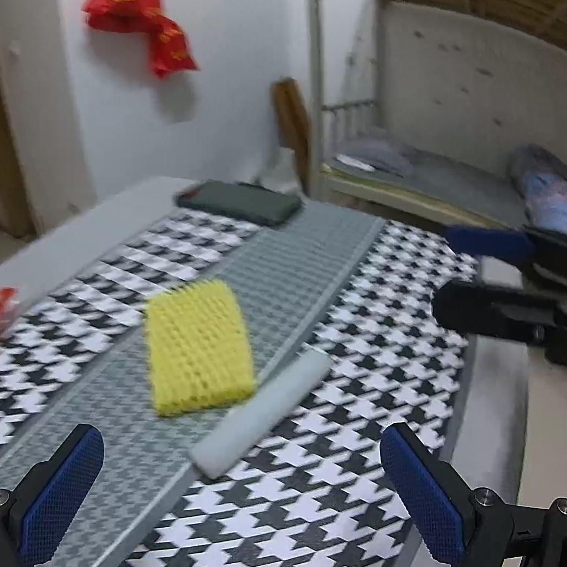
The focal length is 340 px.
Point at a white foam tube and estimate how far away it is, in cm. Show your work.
Location: (248, 422)
Edge pixels: (251, 398), (275, 424)
Span in pixels = sqrt((275 - 251)^2 + (424 - 398)^2) = 35 px
Physical span ≈ 2.1 cm
Distance = focal length * physical span / span in pixels = 340 * 2.1 / 35 = 20.4 cm
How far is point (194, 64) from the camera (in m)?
1.142
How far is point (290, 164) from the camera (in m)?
1.975
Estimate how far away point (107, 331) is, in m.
0.262
